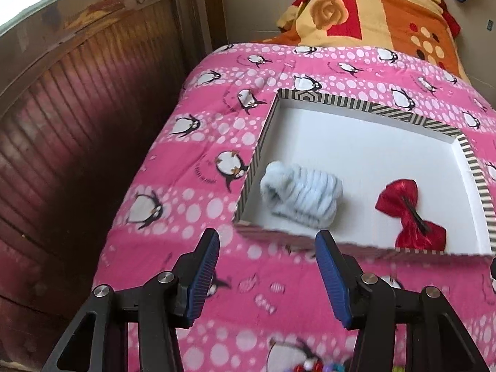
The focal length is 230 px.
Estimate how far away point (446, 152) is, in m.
0.290
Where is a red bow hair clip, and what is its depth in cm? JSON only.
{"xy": [410, 213], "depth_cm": 21.3}
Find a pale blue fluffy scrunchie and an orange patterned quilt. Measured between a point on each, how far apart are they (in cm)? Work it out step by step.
Pale blue fluffy scrunchie: pixel (302, 195), depth ≈ 21.2 cm
Orange patterned quilt: pixel (372, 11), depth ≈ 42.1 cm
Gap in the image plane ≈ 52.1 cm
Depth gap = 42.1 - 21.2 = 20.9 cm
Straight-line distance = √(gap in the image plane² + depth gap²) = √(52.1² + 20.9²) = 56.1 cm
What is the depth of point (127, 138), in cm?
40.4
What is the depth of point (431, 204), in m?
0.237
